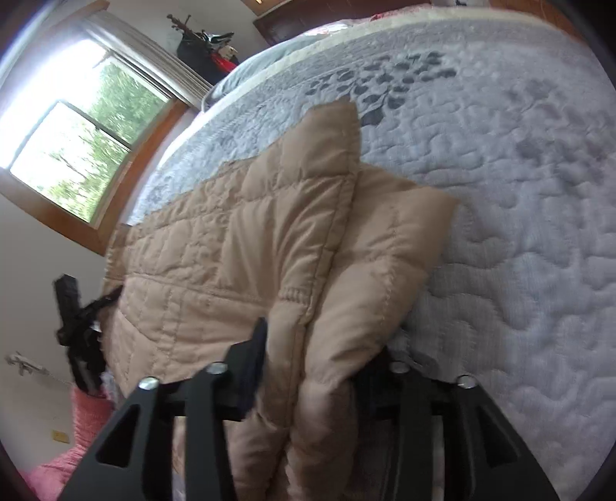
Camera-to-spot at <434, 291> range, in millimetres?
110
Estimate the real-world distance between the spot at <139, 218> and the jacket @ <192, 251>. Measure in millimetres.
585
